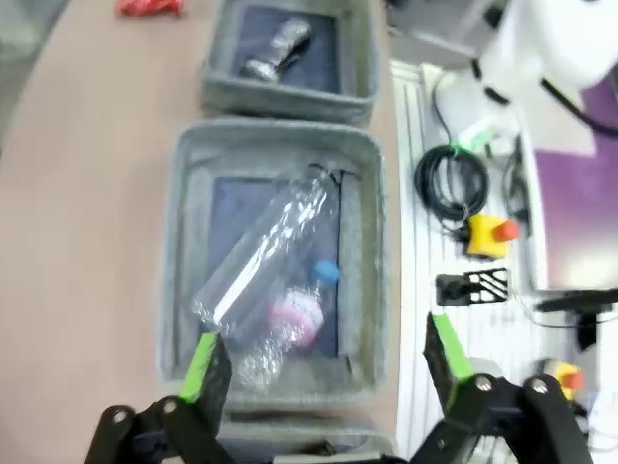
Q: distance from camera to the point at <425, 369>?
A: 58.0 centimetres
Q: What is the depth value of the point at <184, 178>?
A: 38.7 centimetres
Q: Can you estimate how far the point at <382, 265> is from the point at <148, 403>?
A: 30.8 centimetres
Q: From the point at <234, 145>, how far is the point at <260, 249>?
A: 13.4 centimetres
Q: how far away is the point at <321, 390> from the camera in this shot
A: 34.8 centimetres
Q: How far does the camera sit from the point at <148, 403>?
A: 36.0 centimetres
Q: Could you estimate how far the point at <234, 145> is from the camera?
A: 41.3 centimetres
Q: How far off is the point at <260, 249> from whoever took this picture?
A: 36.8 centimetres
